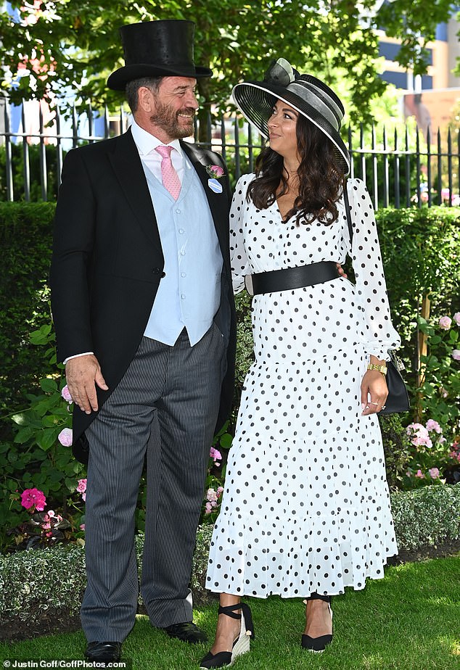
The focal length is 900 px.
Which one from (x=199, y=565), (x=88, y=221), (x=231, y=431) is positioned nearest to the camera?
(x=88, y=221)

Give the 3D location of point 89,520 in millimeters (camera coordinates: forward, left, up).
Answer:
(3609, 563, -747)

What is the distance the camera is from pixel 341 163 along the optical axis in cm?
378

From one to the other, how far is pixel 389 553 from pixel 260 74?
6.09 meters

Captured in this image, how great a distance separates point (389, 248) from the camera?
247 inches

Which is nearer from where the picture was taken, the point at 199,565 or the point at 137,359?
the point at 137,359

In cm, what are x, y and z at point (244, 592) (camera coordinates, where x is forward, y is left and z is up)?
(352, -6, -101)

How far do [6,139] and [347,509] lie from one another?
3.58 m

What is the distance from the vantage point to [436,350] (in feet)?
21.9

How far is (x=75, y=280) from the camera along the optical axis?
343 centimetres

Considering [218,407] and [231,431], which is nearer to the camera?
[218,407]

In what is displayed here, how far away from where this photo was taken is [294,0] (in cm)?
907

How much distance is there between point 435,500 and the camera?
207 inches

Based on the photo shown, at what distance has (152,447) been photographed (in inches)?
154

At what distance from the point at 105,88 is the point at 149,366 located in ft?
20.8

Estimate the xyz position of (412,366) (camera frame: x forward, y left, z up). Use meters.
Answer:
(6.51, -1.32, -0.23)

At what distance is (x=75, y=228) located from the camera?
11.3 feet

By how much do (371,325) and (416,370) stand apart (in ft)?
9.43

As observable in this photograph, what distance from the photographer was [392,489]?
5.58 m

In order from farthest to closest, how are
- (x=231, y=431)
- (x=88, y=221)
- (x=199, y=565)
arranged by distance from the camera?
(x=231, y=431)
(x=199, y=565)
(x=88, y=221)

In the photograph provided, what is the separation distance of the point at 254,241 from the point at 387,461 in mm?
2392

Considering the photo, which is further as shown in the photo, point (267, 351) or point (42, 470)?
point (42, 470)

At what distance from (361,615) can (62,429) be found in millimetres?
1741
